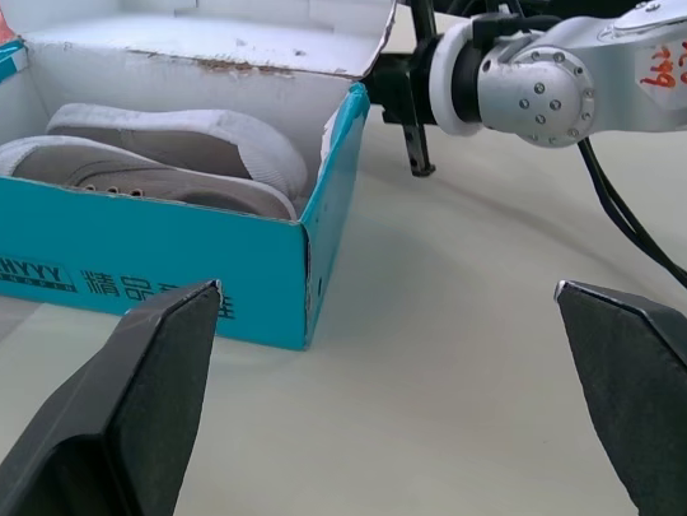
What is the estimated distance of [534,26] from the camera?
0.948 ft

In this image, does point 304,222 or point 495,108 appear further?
point 495,108

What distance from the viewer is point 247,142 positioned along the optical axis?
28.5cm

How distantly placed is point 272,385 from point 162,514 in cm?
17.4

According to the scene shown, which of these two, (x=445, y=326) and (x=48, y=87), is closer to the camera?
(x=445, y=326)

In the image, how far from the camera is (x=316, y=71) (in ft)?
0.992

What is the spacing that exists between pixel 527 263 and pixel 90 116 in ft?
0.918

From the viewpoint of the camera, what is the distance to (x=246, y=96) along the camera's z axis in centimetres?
31.6

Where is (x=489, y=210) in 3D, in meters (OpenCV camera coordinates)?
(0.101, -0.033, 0.350)

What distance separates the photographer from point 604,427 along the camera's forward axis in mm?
83

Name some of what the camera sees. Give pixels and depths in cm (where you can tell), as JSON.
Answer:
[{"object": "box", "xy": [134, 265], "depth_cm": 23.9}, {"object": "shoes", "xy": [173, 158]}]

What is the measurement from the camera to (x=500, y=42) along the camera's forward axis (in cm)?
28.8

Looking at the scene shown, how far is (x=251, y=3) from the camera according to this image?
380 mm

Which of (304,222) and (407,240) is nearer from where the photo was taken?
(304,222)

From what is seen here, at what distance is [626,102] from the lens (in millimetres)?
252

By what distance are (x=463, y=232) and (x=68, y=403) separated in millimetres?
296

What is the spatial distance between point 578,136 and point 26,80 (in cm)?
33.9

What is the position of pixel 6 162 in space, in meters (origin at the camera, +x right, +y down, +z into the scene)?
(-0.171, -0.049, 0.256)
